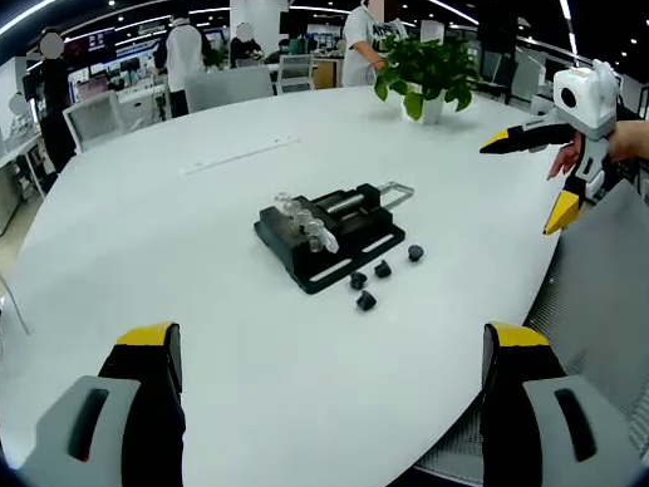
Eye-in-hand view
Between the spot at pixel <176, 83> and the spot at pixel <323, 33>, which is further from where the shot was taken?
I'd go with the spot at pixel <323, 33>.
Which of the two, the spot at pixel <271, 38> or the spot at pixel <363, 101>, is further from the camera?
Looks like the spot at pixel <271, 38>.
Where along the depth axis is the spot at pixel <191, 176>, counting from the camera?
1.6 feet.
